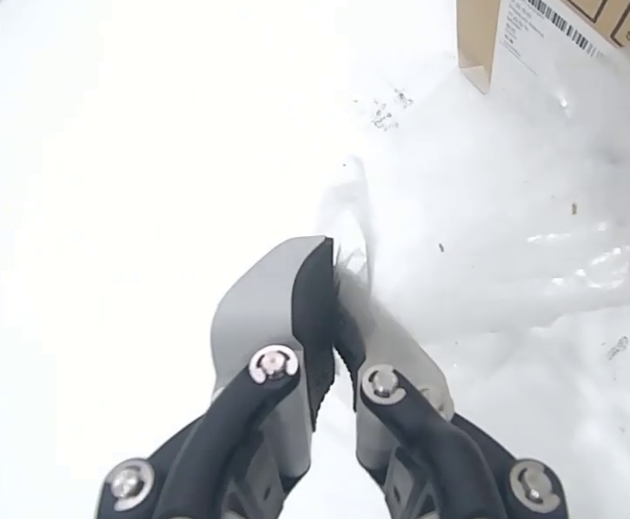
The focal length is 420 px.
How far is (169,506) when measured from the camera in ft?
0.216

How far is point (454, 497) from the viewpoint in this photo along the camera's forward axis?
0.064 m

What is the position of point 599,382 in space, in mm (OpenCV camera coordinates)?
(139, 60, 191)

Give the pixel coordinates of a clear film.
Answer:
(617, 204)

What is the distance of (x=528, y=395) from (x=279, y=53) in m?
0.240

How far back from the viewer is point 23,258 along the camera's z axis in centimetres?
31.5

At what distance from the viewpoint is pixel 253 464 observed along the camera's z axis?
83 mm

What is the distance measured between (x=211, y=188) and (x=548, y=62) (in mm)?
195

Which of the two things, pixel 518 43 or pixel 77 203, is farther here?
pixel 77 203

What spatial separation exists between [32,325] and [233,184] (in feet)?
0.633

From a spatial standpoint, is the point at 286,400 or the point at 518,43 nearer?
the point at 286,400

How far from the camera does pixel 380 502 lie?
0.222 meters

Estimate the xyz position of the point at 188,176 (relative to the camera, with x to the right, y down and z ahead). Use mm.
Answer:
(-82, -53, 272)

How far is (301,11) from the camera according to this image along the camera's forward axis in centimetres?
25.2

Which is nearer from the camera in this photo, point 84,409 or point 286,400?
point 286,400

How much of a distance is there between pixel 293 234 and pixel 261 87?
94 millimetres

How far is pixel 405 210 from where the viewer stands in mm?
225

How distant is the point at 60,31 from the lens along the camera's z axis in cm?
31.4
